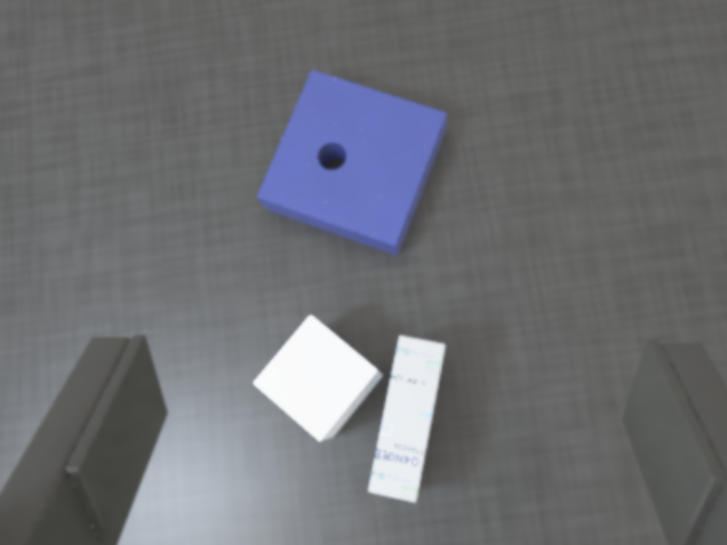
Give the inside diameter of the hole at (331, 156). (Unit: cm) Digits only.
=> 1.8
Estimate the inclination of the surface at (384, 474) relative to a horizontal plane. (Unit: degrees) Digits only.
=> 0
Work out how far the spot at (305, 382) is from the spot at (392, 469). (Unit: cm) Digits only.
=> 6.4
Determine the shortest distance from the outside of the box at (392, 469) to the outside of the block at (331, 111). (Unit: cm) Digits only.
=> 5.5
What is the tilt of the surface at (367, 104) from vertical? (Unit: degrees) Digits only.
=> 90
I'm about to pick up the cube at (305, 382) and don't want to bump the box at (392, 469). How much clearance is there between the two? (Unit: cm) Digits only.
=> 0.8
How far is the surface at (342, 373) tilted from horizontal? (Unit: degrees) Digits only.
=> 0
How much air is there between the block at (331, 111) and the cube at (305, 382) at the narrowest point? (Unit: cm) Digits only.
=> 5.7
